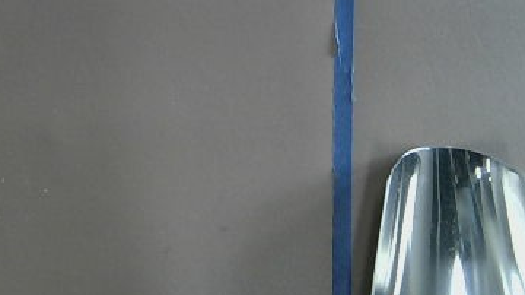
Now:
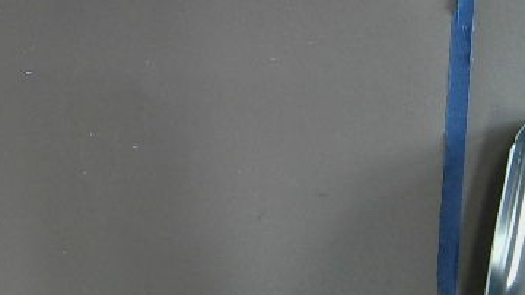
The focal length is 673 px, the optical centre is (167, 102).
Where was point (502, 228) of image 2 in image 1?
[383, 252]
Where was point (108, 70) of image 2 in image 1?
[18, 119]
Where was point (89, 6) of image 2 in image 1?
out of view
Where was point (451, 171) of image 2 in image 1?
[340, 202]
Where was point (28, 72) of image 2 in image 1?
out of view
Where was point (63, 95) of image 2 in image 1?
out of view
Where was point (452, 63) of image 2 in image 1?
[336, 103]
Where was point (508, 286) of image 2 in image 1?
out of view
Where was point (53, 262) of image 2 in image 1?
out of view
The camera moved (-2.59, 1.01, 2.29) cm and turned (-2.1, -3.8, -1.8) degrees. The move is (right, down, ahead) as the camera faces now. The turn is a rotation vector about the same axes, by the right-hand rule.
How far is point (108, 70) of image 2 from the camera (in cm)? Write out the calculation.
Match in image 1: (18, 119)
Lens distortion: small
Without the rotation = (18, 119) rotated by (2.1, 3.8, 1.8) degrees = (64, 90)
Shift in x = 64 - 108 = -44 px
Pixels from centre = 64 - 167 = -103 px
Depth = (focal length * move right - pixels from centre * move ahead) / shift = (673 * (-2.59) - (-103) * 2.29) / (-44) = (-1743.07 - (-235.87)) / (-44) = -1507.2 / (-44) = 34.3 cm
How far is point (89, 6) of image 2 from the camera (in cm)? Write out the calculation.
Match in image 1: out of view, so can't triangulate
Depth by eye ~ 34.5 cm
